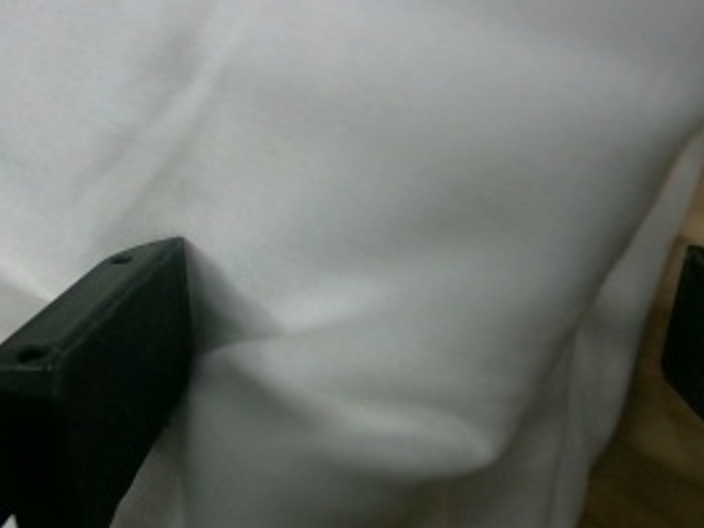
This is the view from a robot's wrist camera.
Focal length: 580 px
Looking at this photo, what's the depth of the cloth at <366, 236>?

The cloth at <366, 236> lies at roughly 8 cm from the camera.

If I'm looking through this camera, how far away is point <654, 358>?

The image puts point <654, 358> at a depth of 9 cm.

Find the distance between point <686, 406> and the cloth at <366, 236>.

The real-world distance between point <686, 406> and the cloth at <366, 236> is approximately 6 cm.

How far from the camera would you say point <62, 470> is?

Along the camera's viewing axis, point <62, 470> is 7 cm out.

Depth of point <462, 249> from the viewer?

Point <462, 249> lies at roughly 8 cm from the camera.

How far do you reckon point <462, 249> is from point <526, 524>?

The distance from point <462, 249> to point <526, 524> is 4 cm.

Depth-wise, point <150, 182> or point <449, 441>: which comes first?

Of point <449, 441> and point <150, 182>, the one nearer the lens is point <449, 441>.

